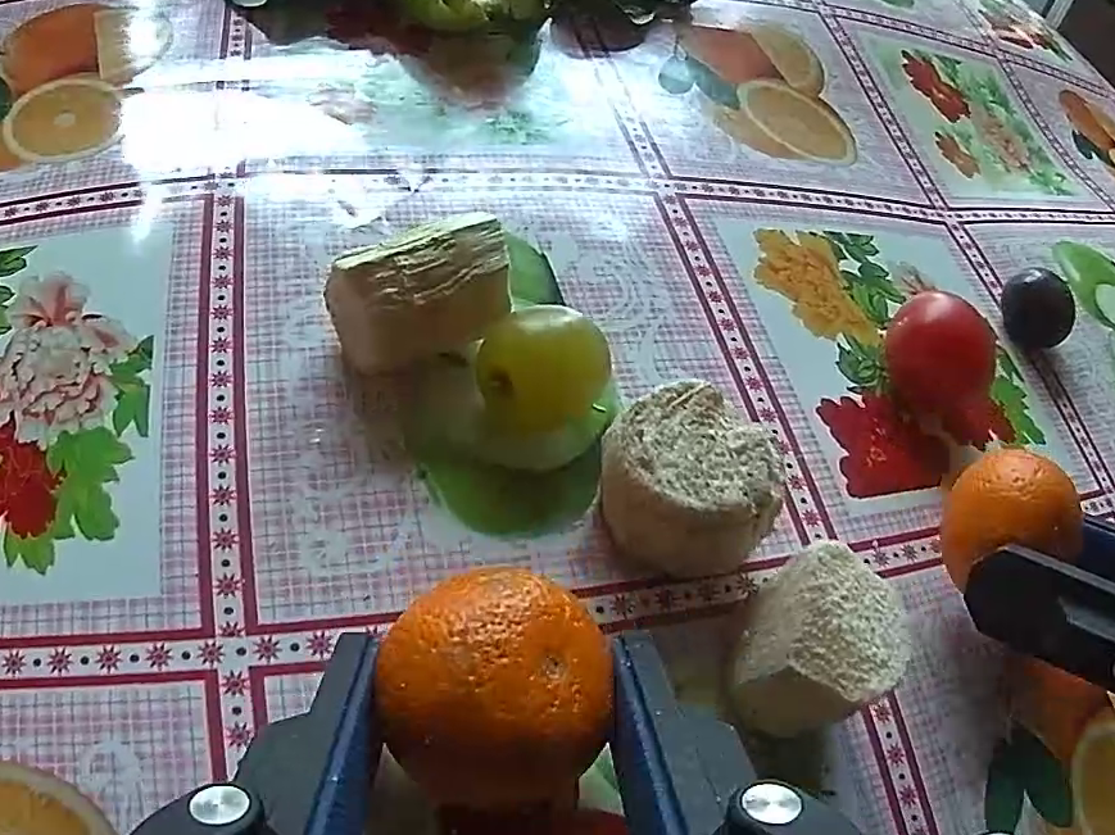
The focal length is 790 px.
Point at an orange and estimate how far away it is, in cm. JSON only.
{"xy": [492, 676], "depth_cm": 10.1}
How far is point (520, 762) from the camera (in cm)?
10.0
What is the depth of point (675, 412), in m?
0.144
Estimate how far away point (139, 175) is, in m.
0.190
